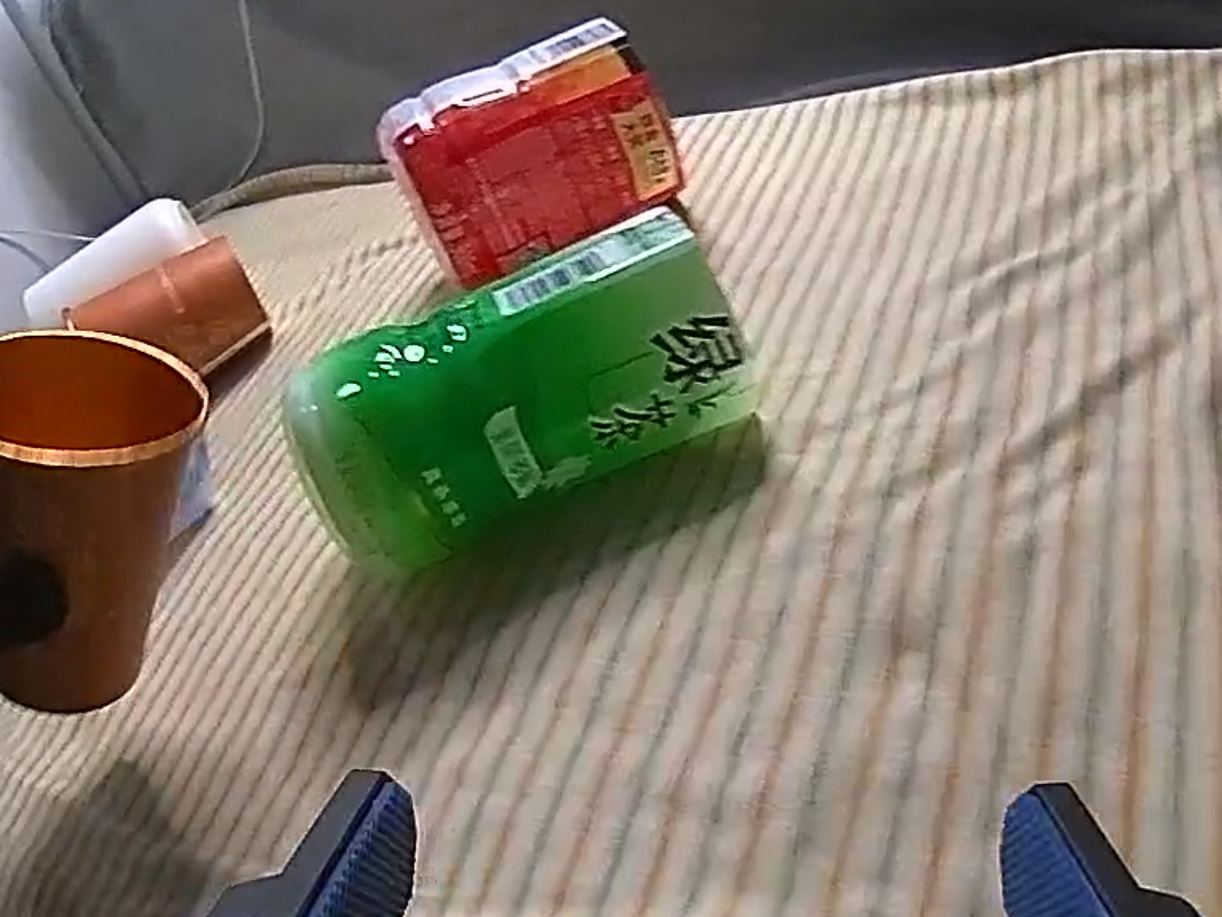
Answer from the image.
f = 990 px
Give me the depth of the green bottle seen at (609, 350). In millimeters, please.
241 mm
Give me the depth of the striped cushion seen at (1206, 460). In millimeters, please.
210 mm
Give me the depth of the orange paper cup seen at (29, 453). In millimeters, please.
175 mm
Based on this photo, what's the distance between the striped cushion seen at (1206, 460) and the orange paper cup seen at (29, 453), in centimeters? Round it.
26 cm
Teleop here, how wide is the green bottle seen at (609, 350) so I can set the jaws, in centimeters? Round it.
6 cm
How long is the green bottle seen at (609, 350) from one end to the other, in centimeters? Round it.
11 cm
